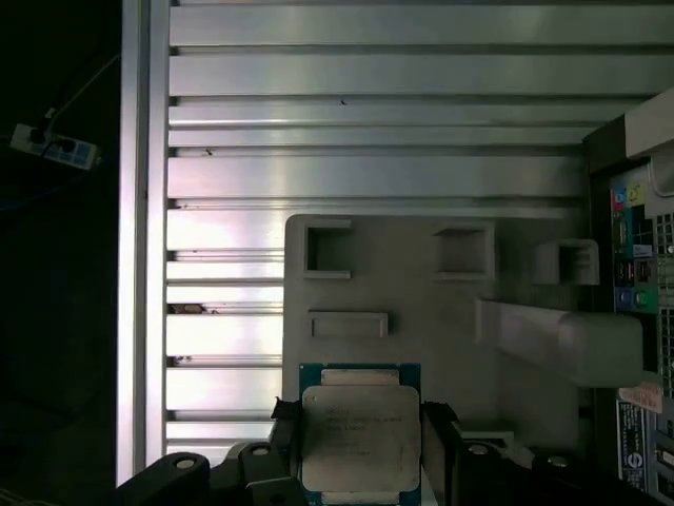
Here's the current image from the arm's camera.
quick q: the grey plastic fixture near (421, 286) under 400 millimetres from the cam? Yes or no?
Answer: Yes.
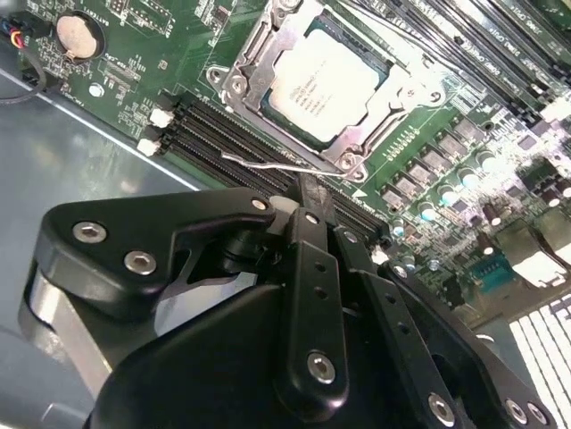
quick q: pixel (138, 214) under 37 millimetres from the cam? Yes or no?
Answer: No.
